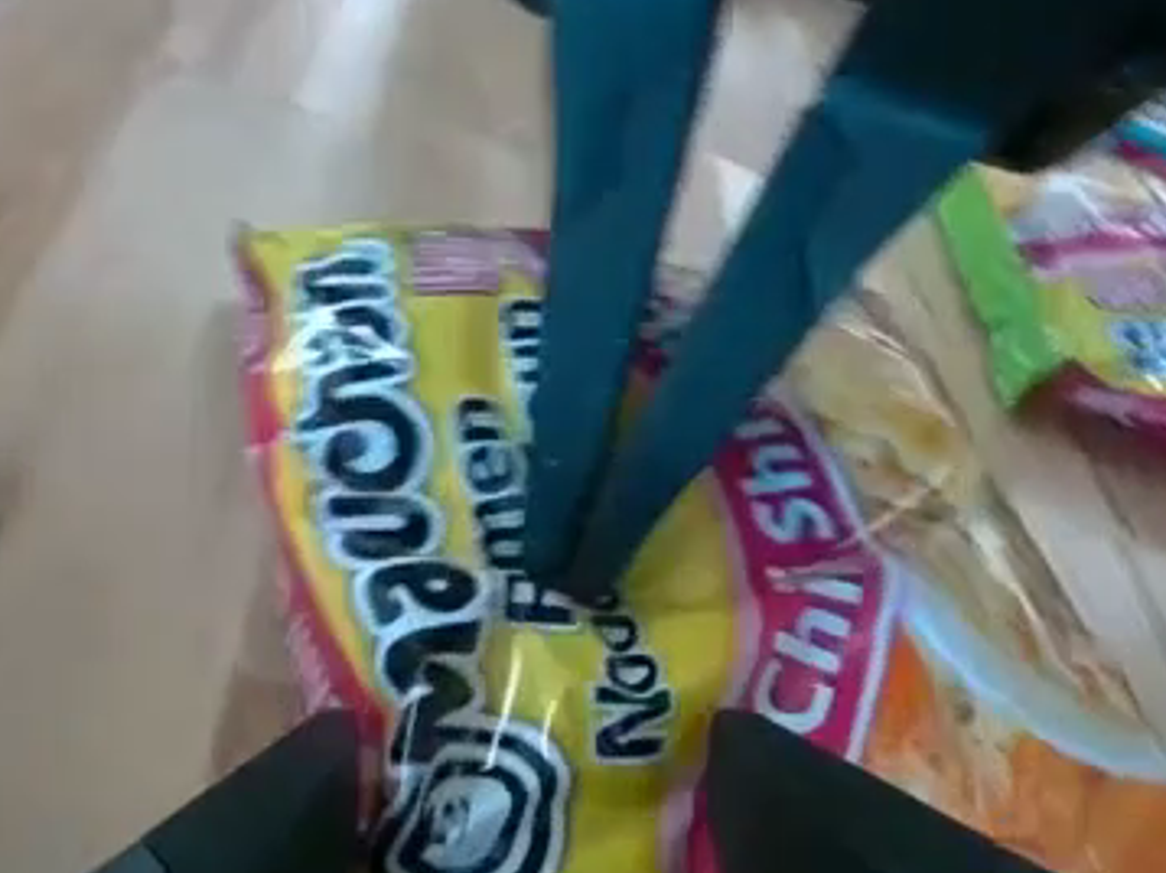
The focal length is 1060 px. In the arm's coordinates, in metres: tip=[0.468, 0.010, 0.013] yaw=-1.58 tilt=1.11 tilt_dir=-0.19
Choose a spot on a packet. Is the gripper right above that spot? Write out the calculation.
Packet: pixel (480, 796)
Where the gripper would land: (550, 762)
Error right in the picture ≈ -0.009 m
Error up in the picture ≈ -0.007 m
Picture right, in the arm's axes = (cos(yaw), sin(yaw)) = (cos(-1.58), sin(-1.58)) = (-0.009, -1.000)
Picture up, in the arm's axes = (-sin(yaw), cos(yaw)) = (1.000, -0.009)
Move = error right × picture right + error up × picture up = -0.009 × (-0.009, -1.000) + (-0.007) × (1.000, -0.009) = (-0.007, 0.009) m
Goal = tip + move = (0.468, 0.010) + (-0.007, 0.009) = (0.461, 0.019) m
Distance to move = √((-0.007)² + 0.009²) = 0.011 m
Lined up (within 0.02 m)? 0.011 < 0.02, so yes
